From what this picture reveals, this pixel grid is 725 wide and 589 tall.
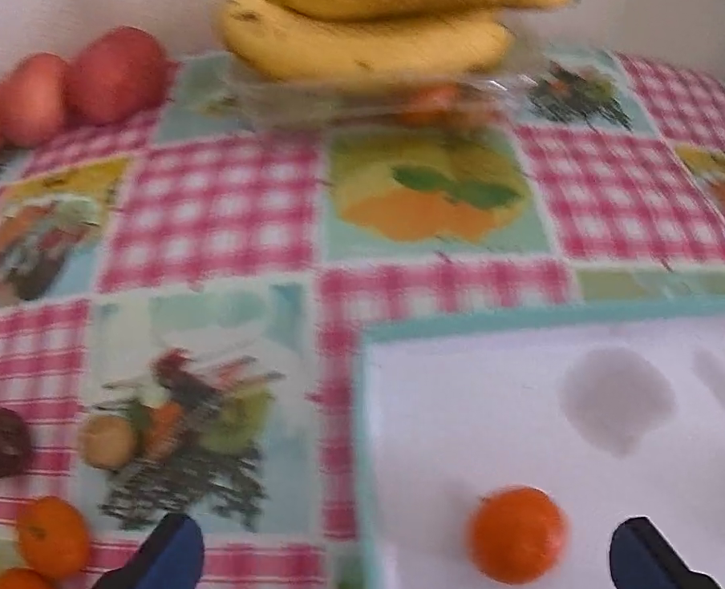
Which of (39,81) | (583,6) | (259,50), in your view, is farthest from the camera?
(583,6)

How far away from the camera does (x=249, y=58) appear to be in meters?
0.245

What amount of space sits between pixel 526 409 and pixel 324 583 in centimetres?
11.2

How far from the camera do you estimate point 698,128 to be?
1.043 feet

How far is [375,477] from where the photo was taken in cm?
18.6

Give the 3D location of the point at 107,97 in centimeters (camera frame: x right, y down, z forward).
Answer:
(-18.7, -15.1, 30.9)

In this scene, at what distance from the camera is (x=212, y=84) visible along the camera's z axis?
0.353 meters

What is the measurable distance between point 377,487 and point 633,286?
0.534ft

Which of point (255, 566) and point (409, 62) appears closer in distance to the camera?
point (255, 566)

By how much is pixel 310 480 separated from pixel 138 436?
0.280 feet

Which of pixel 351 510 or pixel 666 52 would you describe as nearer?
pixel 351 510

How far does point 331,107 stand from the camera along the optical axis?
266 millimetres

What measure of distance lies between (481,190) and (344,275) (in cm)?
9.4

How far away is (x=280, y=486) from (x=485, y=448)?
0.087 meters

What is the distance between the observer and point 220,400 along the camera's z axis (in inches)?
8.34

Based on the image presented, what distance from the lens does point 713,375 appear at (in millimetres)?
200

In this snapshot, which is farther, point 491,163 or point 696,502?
point 491,163

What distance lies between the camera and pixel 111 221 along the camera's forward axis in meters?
0.273

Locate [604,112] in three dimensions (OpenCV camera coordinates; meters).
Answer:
(0.176, -0.144, 0.321)

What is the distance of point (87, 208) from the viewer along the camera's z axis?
28.2 centimetres

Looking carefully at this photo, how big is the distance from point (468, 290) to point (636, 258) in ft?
0.322

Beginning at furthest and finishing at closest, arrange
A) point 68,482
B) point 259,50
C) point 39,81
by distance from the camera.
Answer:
1. point 39,81
2. point 259,50
3. point 68,482

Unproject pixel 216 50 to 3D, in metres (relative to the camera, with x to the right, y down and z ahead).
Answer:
(-0.129, -0.219, 0.384)
